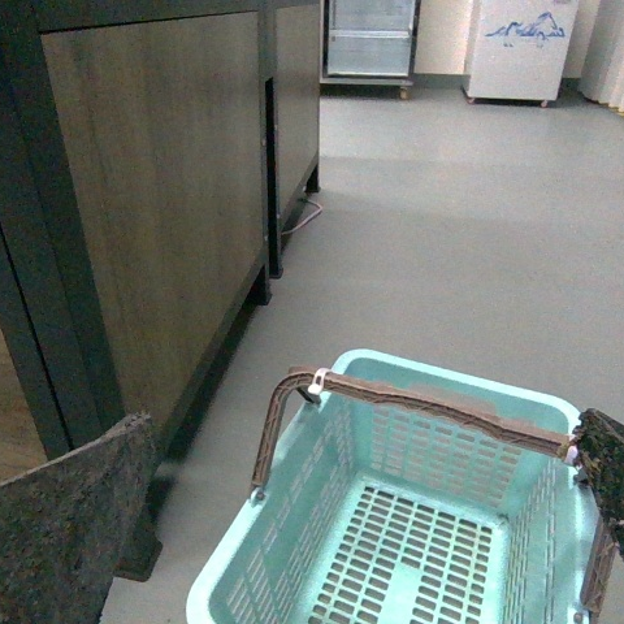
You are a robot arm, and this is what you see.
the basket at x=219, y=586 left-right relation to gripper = left
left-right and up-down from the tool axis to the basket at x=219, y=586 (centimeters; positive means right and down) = (-7.7, 30.4)
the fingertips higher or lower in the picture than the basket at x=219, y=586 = higher
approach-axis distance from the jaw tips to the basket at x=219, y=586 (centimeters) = 15.8
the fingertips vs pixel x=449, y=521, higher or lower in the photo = higher
